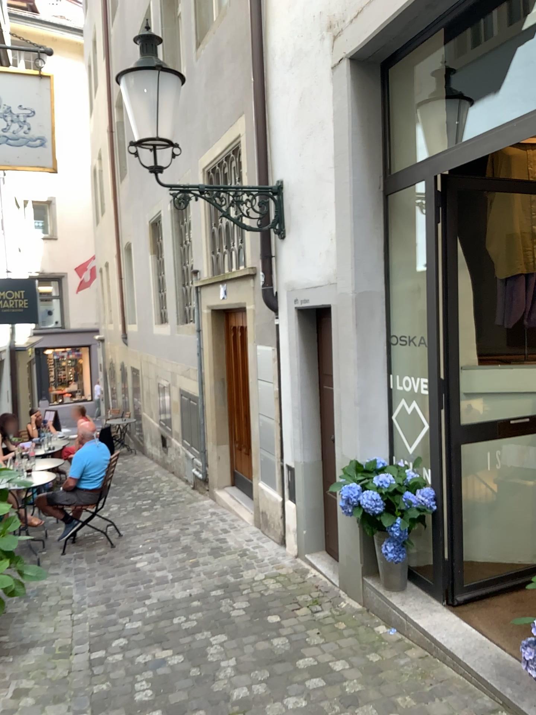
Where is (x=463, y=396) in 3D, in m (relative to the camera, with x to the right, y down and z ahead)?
(1.27, 0.27, 3.91)

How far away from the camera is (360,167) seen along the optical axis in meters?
3.62

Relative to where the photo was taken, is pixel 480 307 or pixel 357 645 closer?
pixel 357 645

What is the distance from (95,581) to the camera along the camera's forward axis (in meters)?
4.66

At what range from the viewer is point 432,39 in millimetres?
3496

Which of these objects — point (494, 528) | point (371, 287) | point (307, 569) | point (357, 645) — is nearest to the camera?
point (357, 645)

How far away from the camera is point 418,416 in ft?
12.4

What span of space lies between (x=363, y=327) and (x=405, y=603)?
1609 millimetres

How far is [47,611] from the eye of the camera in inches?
161

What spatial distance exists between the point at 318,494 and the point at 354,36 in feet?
10.3

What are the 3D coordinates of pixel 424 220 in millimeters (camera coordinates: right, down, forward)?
(860, -746, 3322)

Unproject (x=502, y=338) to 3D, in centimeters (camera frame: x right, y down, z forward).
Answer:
(161, -12, 414)

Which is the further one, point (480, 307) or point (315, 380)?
point (315, 380)

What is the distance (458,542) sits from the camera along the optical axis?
3.35m

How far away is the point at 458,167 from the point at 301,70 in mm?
1423

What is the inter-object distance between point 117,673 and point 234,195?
3.26 meters

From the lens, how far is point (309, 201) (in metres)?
4.15

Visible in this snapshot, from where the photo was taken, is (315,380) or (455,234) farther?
(315,380)

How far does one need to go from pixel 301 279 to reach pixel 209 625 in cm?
239

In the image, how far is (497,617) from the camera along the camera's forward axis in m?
3.21

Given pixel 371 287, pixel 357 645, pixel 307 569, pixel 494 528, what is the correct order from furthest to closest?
pixel 307 569
pixel 494 528
pixel 371 287
pixel 357 645

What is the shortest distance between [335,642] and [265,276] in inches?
109

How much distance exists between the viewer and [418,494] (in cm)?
340
